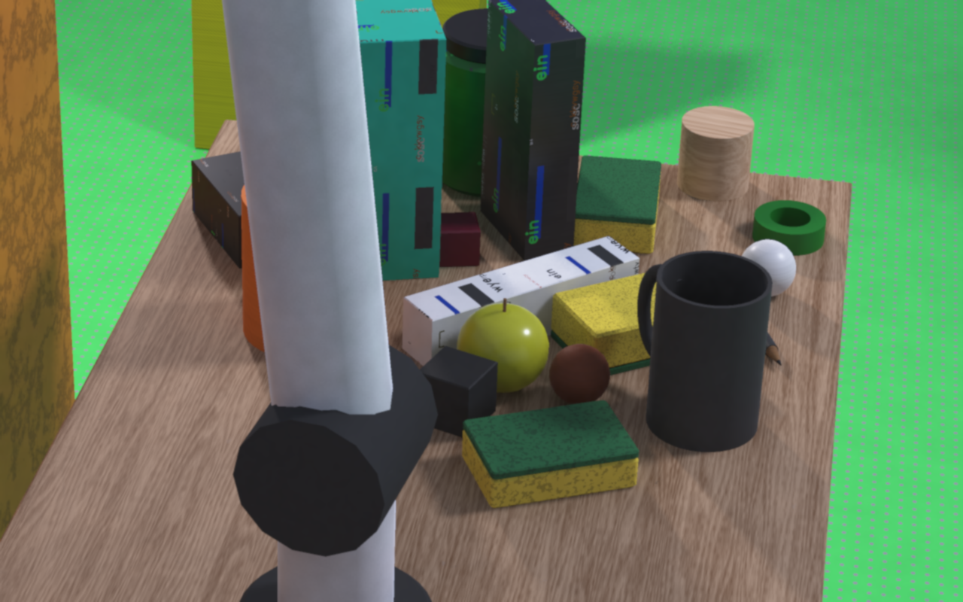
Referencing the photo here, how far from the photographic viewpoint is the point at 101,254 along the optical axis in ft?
12.21

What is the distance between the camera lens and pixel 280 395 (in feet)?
4.92

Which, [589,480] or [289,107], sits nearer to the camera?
[289,107]

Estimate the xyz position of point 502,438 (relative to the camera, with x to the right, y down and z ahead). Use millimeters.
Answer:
(14, 92, 1777)

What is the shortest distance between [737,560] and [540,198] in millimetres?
410

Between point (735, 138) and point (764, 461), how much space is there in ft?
1.25

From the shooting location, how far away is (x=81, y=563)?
1.69 m

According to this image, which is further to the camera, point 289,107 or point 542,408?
point 542,408

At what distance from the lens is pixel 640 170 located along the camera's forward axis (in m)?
2.11

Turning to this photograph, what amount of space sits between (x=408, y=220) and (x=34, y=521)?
1.329 feet

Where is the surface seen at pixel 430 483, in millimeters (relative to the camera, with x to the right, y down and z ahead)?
(-34, 122, 1780)

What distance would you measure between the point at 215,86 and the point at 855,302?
100.2 cm

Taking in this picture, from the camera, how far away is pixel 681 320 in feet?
5.84

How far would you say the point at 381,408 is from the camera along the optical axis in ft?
4.95

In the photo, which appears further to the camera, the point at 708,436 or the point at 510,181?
the point at 510,181

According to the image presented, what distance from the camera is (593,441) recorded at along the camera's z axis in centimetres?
177.8

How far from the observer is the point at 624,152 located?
404.6 centimetres
